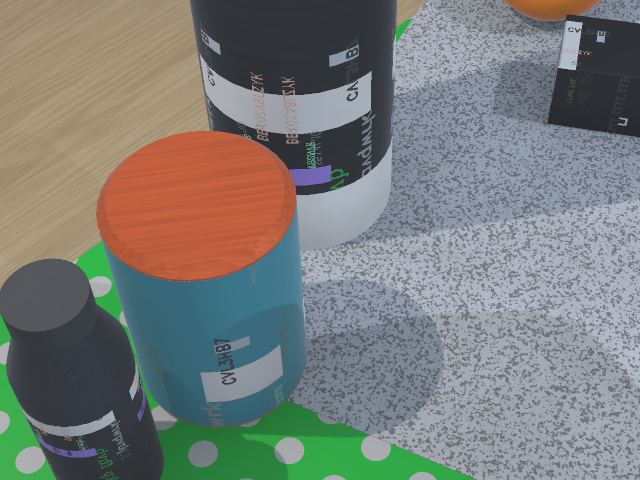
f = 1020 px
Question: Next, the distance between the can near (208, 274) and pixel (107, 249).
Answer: 4.1 cm

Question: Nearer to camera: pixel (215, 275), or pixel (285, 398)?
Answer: Pixel (215, 275)

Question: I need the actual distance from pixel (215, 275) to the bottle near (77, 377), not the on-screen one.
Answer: 5.8 cm

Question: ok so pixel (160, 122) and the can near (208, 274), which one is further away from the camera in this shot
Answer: Pixel (160, 122)

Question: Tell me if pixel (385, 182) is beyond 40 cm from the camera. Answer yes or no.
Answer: Yes

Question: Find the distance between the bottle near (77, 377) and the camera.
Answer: 34.6 cm

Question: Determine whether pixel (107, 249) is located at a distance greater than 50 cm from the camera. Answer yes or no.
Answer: No

